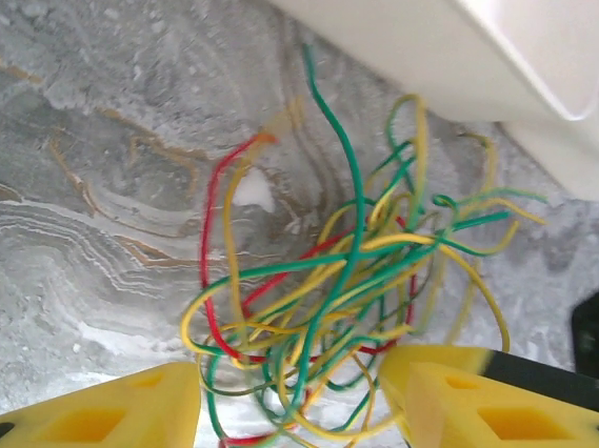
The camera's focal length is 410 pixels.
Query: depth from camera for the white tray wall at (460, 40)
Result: 0.160 metres
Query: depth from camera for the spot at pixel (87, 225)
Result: 0.137 metres
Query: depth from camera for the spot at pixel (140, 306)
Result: 0.150 metres
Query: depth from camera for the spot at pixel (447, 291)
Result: 0.290 metres
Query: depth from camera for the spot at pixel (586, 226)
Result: 0.483 metres
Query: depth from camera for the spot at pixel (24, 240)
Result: 0.126 metres
